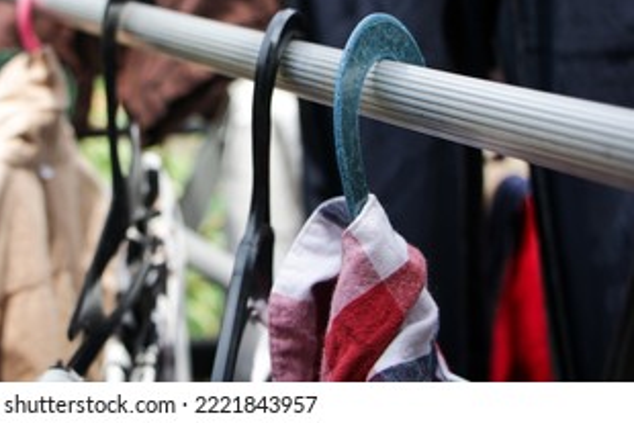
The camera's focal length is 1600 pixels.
The z-distance from the camera to the red and white striped cloth near (352, 303) is 28 inches.
The z-distance from the camera to the red garment near (522, 315) is 48 inches.
The z-distance from the camera to the teal plastic hanger near (350, 95) is 28 inches.
The z-distance from the camera to the black plastic hanger near (121, 193) is 39 inches.
The z-distance from the camera to the spot at (35, 311) is 39 inches.
